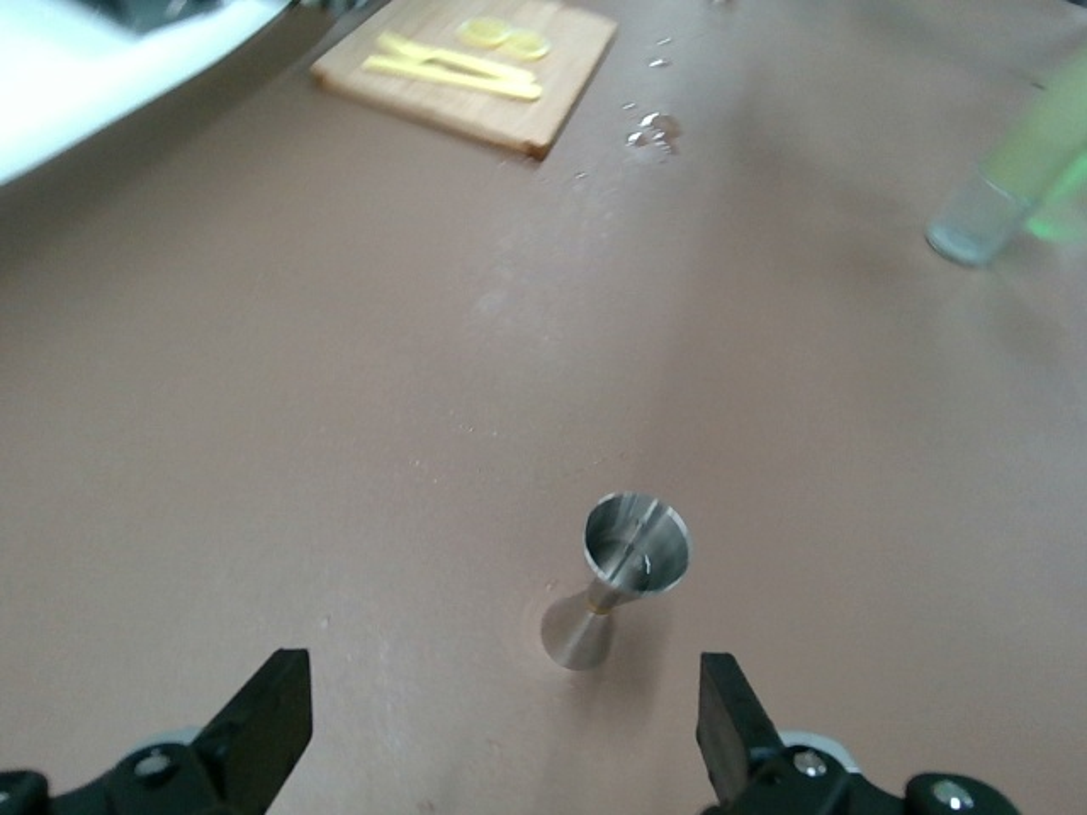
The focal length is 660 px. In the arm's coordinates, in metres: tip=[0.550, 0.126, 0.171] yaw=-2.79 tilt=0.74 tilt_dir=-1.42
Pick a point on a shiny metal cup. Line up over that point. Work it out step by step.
Shiny metal cup: at (636, 535)
Going straight down, the gripper lands at: (463, 774)
Error right in the picture ≈ 0.069 m
Error up in the picture ≈ 0.087 m
Picture right, in the arm's axes = (cos(yaw), sin(yaw)) = (cos(-2.79), sin(-2.79)) = (-0.939, -0.344)
Picture up, in the arm's axes = (-sin(yaw), cos(yaw)) = (0.344, -0.939)
Move = error right × picture right + error up × picture up = 0.069 × (-0.939, -0.344) + 0.087 × (0.344, -0.939) = (-0.035, -0.105) m
Goal = tip + move = (0.550, 0.126) + (-0.035, -0.105) = (0.515, 0.021) m
Distance to move = √((-0.035)² + (-0.105)²) = 0.111 m
Lined up to begin with (within 0.02 m)? 0.111 ≥ 0.02, so no
